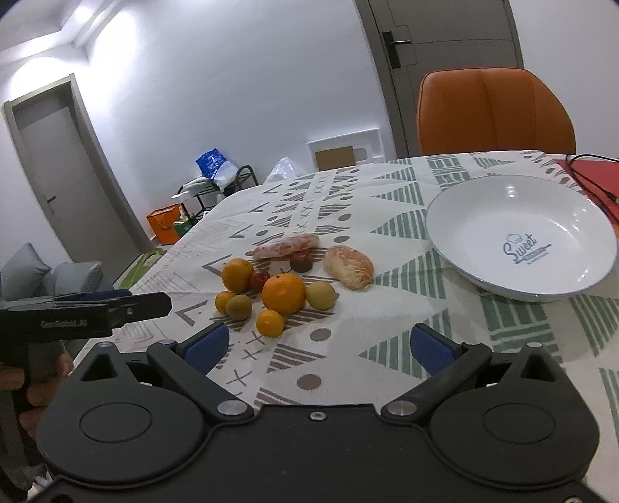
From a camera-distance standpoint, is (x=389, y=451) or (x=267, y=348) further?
(x=267, y=348)

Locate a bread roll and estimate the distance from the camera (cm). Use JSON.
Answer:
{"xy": [349, 266], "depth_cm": 28.5}

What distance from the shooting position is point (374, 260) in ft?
0.984

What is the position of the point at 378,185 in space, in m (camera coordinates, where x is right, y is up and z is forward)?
(0.096, 0.112, 0.444)

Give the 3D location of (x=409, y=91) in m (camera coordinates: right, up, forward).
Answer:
(0.517, 0.933, 1.389)

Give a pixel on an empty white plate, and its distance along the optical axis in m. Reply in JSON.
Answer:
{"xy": [520, 236], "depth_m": 0.248}

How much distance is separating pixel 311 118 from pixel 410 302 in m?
1.679

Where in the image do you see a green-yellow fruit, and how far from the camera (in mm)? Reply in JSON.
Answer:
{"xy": [320, 295], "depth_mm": 256}

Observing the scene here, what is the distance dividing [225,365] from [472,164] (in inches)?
18.16

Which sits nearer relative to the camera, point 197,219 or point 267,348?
point 267,348

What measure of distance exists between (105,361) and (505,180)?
38.5cm

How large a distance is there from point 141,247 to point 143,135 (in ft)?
3.718

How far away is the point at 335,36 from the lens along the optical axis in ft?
4.251

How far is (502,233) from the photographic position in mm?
262

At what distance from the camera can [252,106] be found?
5.533 feet

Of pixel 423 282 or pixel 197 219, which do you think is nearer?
pixel 423 282

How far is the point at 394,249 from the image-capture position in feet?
0.997

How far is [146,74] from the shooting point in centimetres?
163.2

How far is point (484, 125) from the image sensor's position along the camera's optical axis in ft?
2.061

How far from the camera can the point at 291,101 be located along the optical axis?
1.614 metres
